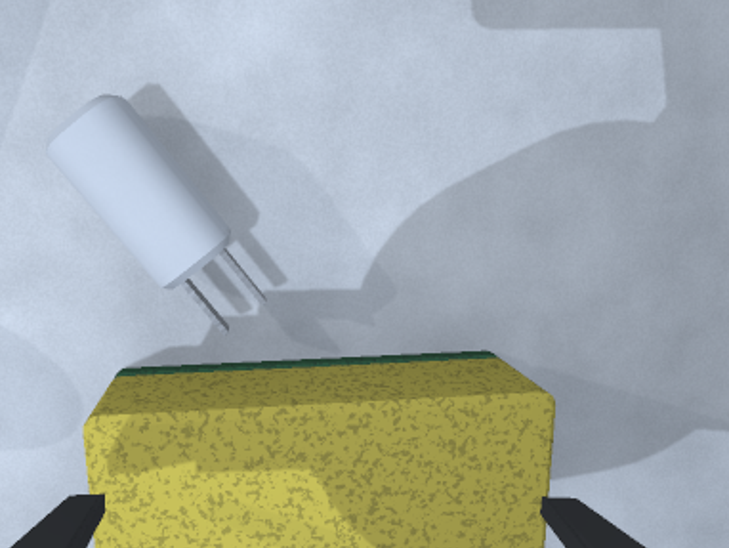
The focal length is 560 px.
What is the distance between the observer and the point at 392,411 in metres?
0.133

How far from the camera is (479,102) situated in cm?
16.1

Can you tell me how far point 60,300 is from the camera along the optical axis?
0.477 ft

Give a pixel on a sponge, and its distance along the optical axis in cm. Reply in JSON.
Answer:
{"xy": [317, 512], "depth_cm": 13.3}

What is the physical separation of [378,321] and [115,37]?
10.5cm

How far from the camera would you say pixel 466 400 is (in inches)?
5.42

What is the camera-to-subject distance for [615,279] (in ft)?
0.590

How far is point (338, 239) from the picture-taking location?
15.9 cm

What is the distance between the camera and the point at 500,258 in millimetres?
171

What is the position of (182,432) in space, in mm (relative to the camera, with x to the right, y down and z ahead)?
(-42, 37, 123)

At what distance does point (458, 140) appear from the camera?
0.162m

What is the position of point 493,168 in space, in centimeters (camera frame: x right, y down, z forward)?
(3.6, -3.0, 16.6)

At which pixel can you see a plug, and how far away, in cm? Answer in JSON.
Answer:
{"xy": [144, 195], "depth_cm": 12.3}

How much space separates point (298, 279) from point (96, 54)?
0.263 feet
